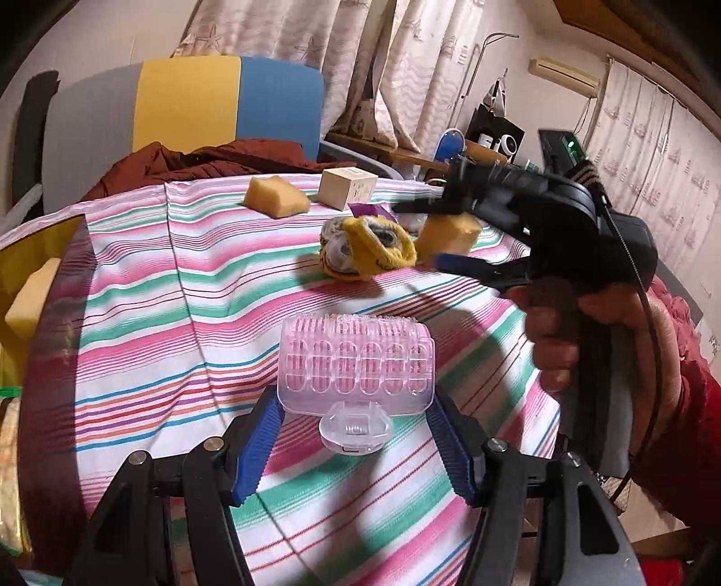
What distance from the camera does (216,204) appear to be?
12.20 inches

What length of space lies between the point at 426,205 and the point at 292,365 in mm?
121

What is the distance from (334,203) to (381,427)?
1.149 feet

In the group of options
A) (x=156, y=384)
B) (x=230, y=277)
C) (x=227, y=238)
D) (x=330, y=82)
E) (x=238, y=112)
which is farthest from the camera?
(x=330, y=82)

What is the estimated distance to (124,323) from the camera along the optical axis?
0.472 feet

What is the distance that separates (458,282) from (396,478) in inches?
9.04

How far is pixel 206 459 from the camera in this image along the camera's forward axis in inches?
2.58

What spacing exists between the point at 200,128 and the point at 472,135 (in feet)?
7.405

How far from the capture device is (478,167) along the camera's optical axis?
12.6 centimetres

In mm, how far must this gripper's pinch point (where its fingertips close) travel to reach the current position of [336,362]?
28

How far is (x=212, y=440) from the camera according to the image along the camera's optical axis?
75 millimetres

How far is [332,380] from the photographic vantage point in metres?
0.106

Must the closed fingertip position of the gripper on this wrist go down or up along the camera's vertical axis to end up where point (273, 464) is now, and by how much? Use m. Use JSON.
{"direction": "down", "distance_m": 0.036}

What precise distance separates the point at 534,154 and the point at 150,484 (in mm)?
3241

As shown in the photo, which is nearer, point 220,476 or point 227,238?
point 220,476

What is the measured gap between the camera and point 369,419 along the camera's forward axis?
0.336 ft

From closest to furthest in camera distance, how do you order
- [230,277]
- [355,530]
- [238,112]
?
[355,530] → [230,277] → [238,112]

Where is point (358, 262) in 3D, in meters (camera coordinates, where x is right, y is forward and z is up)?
(0.004, 0.205, 0.039)

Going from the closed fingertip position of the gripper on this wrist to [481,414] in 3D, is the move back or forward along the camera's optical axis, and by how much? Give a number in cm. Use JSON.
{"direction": "forward", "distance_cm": 3.4}

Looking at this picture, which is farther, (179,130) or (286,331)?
(179,130)

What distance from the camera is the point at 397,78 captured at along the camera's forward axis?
3.391ft

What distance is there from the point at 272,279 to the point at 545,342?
0.200 meters

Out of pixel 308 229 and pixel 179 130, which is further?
pixel 179 130

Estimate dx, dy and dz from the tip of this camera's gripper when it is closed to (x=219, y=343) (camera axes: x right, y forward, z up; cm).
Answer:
(-8.5, 3.0, 1.7)

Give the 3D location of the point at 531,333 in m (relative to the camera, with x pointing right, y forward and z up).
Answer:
(0.102, 0.136, -0.011)

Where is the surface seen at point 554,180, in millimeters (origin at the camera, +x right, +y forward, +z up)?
(103, 103, 69)

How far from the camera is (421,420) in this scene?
0.152 m
